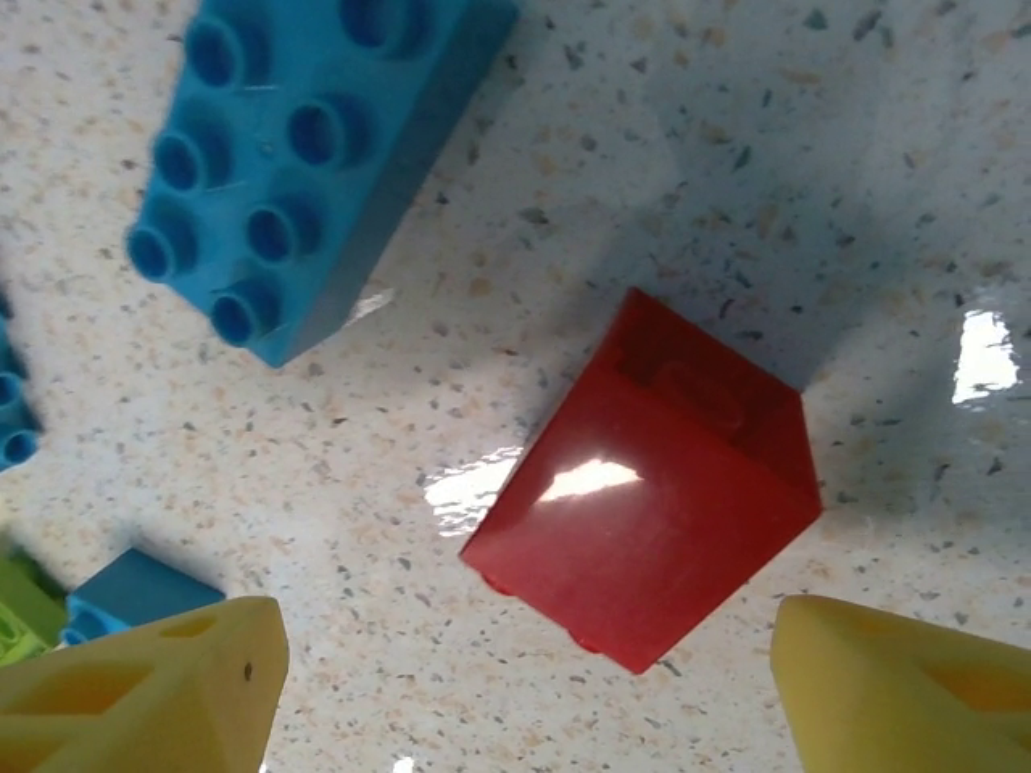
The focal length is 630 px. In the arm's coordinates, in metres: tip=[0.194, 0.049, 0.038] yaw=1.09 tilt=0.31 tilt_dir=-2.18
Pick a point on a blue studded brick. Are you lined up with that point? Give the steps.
Blue studded brick: at (308, 179)
Spot straight below the gripper: (527, 626)
Offset right in the image ~ -0.033 m
Offset up in the image ~ 0.062 m
Image right, in the arm's axes = (cos(yaw), sin(yaw)) = (cos(1.09), sin(1.09)) = (0.462, 0.887)
Image up, in the arm's axes = (-sin(yaw), cos(yaw)) = (-0.887, 0.462)
Move = offset right * image right + offset up * image up = -0.033 * (0.462, 0.887) + 0.062 * (-0.887, 0.462) = (-0.070, -0.001) m
New position = tip + move = (0.194, 0.049) + (-0.070, -0.001) = (0.124, 0.048) m
Distance to move = sqrt((-0.070)**2 + (-0.001)**2) = 0.070 m
Lined up (within 0.02 m)? 0.070 >= 0.02, so no
